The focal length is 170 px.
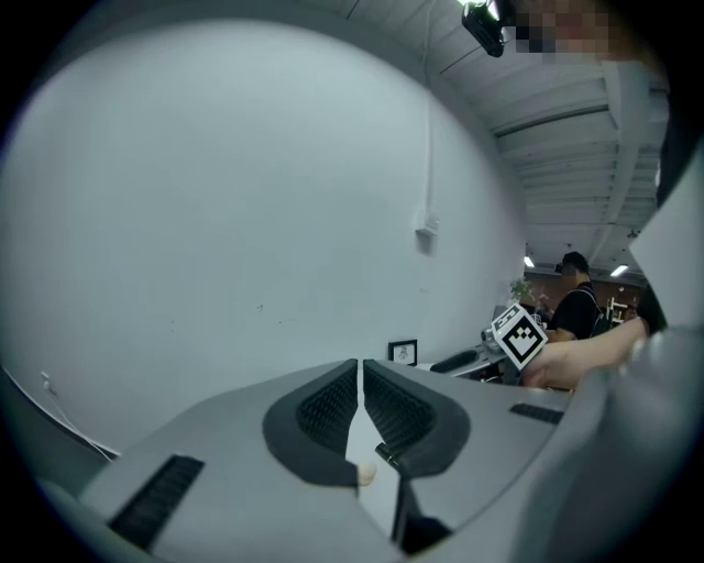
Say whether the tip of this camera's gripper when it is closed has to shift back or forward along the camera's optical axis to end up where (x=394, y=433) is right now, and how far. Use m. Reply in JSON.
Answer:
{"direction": "back", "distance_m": 0.036}

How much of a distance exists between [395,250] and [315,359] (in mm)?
452

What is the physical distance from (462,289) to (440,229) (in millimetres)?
366

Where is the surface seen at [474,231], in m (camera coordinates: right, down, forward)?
(0.689, -0.283, 0.805)

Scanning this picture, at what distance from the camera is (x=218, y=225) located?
0.334 meters

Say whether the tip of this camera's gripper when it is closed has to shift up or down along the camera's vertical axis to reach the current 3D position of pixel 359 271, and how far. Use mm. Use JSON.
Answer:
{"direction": "up", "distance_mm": 84}

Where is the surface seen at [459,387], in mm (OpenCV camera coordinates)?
(48, 49, 61)

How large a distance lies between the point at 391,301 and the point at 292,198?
0.461 meters

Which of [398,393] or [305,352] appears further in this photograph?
[305,352]

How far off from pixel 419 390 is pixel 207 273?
48.3 centimetres

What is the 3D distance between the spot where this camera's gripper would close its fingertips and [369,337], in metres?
0.480

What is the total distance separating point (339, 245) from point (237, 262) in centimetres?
28.1

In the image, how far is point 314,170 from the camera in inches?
16.41

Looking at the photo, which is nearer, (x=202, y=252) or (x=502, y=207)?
(x=202, y=252)

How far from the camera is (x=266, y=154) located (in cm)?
35.4

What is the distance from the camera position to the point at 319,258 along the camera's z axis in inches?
18.12

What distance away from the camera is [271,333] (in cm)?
42.2

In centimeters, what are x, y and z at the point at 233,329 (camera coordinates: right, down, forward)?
(-31.8, 12.9, 37.6)

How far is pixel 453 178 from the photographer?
68.2 centimetres

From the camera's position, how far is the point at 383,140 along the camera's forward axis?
494mm

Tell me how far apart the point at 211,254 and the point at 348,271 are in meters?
0.376

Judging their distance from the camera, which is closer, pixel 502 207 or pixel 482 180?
pixel 482 180

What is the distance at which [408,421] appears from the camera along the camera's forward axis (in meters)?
0.062

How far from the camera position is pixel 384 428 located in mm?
79

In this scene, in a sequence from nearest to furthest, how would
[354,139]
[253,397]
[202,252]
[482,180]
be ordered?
1. [253,397]
2. [202,252]
3. [354,139]
4. [482,180]

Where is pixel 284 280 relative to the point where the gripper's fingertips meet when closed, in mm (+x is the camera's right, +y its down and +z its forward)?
(-194, -53, 316)

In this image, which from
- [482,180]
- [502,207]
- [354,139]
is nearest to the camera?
[354,139]
